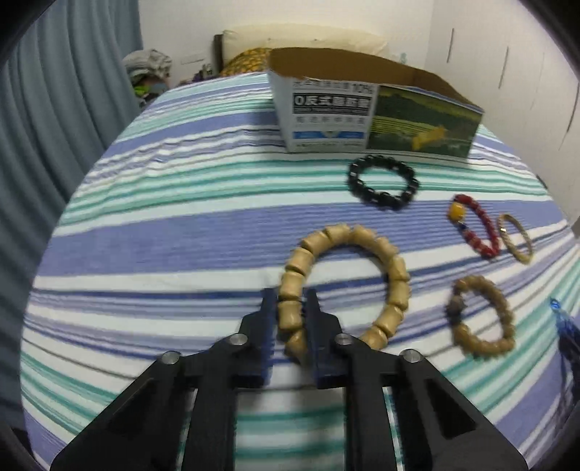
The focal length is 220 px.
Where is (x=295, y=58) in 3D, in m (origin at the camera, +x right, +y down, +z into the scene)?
(0.013, -0.289, 0.269)

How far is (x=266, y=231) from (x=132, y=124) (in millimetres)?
401

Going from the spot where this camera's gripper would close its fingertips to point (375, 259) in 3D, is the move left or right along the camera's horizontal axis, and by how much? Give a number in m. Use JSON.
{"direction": "right", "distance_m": 0.059}

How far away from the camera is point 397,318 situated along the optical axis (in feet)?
0.349

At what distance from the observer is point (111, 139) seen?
107.5 centimetres

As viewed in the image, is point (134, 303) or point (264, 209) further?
point (264, 209)

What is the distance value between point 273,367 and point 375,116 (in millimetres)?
230

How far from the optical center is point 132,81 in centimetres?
123.0

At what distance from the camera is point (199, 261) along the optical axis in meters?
0.140

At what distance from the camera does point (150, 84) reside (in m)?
1.389

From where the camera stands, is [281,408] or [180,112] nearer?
[281,408]

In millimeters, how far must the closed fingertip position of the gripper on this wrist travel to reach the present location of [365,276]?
50

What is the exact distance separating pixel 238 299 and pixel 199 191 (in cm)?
10.8

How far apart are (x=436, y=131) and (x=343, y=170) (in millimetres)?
140

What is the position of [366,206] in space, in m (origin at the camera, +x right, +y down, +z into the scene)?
(0.063, -0.027, 0.171)

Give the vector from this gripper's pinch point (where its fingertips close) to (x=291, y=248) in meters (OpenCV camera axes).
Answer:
(0.003, -0.029, 0.016)

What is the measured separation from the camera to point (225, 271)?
13.6cm

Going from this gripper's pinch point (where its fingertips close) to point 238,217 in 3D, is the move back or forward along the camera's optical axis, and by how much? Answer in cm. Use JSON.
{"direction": "forward", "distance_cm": 3.3}

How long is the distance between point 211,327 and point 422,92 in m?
0.275

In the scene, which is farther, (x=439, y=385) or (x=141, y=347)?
(x=141, y=347)

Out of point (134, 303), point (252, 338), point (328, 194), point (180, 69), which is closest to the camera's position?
point (252, 338)

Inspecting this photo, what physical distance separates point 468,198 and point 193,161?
0.961ft

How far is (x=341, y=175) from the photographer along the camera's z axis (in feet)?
0.640

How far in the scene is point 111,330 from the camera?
0.343ft

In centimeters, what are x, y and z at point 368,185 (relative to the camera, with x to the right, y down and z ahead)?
(7.2, -4.9, 18.7)

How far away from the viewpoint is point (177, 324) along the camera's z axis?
0.371 ft

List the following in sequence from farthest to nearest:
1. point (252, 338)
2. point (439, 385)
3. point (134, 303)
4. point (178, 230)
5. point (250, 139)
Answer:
point (250, 139) → point (178, 230) → point (134, 303) → point (252, 338) → point (439, 385)
